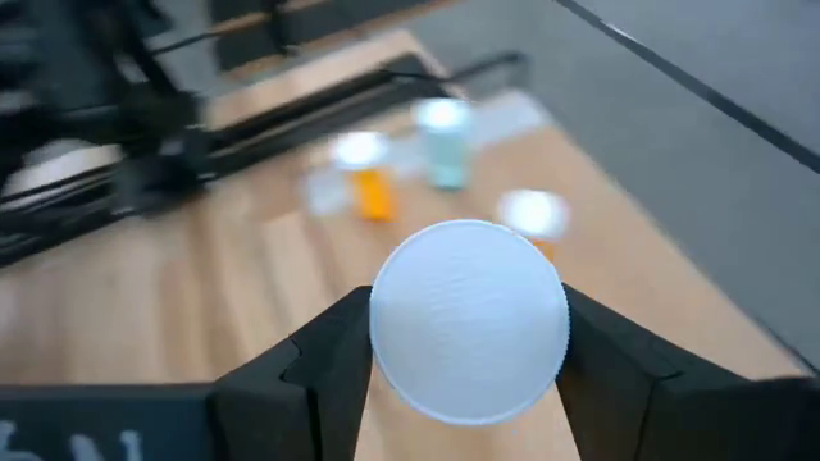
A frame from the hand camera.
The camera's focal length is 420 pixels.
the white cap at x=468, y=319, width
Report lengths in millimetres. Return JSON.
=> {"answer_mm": 43}
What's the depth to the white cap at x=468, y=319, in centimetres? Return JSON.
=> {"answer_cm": 9.2}
